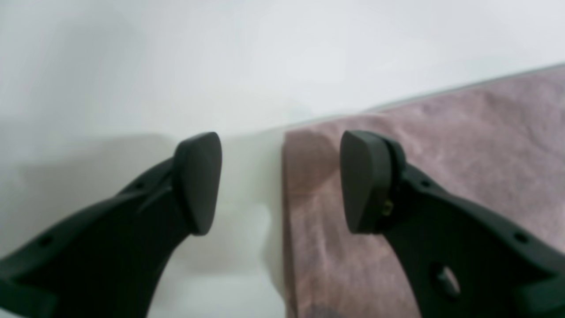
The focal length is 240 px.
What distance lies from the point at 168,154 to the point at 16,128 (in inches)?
4.88

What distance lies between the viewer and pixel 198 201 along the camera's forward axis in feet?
0.30

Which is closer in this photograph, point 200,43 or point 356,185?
point 356,185

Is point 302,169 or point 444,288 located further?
point 302,169

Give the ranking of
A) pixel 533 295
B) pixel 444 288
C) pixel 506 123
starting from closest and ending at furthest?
pixel 533 295, pixel 444 288, pixel 506 123

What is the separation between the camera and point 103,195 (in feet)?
0.55

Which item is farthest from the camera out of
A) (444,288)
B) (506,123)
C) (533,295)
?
(506,123)

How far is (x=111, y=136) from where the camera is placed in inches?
6.45

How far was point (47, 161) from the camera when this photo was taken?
0.17m

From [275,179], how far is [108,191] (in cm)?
11.8

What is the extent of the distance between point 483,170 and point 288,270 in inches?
5.14

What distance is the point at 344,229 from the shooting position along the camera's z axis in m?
0.14

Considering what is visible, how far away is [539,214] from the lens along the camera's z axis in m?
0.13

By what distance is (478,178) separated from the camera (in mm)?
138

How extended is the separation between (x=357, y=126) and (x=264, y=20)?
0.09m

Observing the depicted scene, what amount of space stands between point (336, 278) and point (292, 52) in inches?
5.54

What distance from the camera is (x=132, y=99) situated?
16.1cm

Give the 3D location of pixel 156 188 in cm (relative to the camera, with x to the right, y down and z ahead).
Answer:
(-4.2, 0.8, 7.6)

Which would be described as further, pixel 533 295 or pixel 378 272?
pixel 378 272

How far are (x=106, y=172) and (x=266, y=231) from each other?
0.12 metres

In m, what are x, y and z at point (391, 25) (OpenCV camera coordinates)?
(0.061, -0.080, 0.140)

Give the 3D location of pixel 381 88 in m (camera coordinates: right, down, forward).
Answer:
(0.055, -0.043, 0.141)

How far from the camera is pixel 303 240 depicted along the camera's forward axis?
14.9cm
